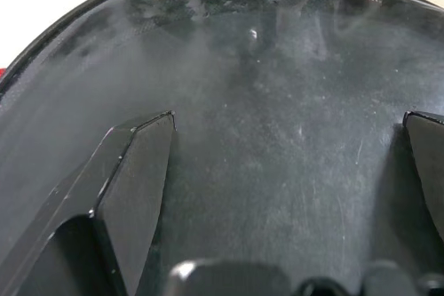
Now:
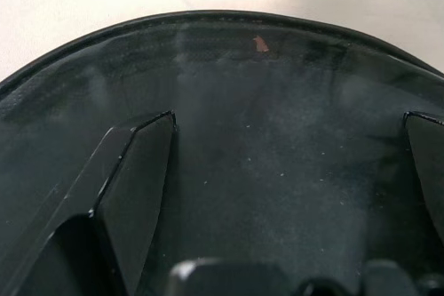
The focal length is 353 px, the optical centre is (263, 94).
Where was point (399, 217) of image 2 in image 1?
moved
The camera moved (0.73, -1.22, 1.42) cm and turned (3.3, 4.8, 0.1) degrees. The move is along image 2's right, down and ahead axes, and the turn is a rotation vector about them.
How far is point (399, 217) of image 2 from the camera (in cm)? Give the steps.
Same point in image 1: it moved, so can't triangulate
Depth by eye ~ 9.3 cm
